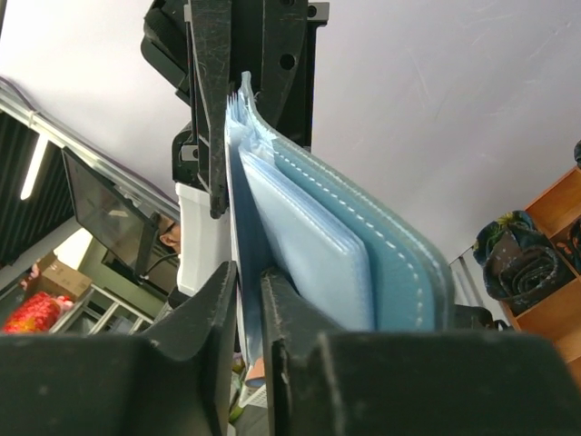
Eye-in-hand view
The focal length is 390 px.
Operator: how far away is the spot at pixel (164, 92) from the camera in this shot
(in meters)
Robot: 0.663 meters
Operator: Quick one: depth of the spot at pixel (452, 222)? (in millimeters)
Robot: 725 millimeters
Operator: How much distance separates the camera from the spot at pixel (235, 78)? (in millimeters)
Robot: 193 millimeters
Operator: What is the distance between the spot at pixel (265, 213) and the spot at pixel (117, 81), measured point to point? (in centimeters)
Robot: 66.0 centimeters
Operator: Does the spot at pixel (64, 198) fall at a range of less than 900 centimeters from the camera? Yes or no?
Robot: yes
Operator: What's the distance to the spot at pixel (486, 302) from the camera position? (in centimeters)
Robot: 62.0 centimeters
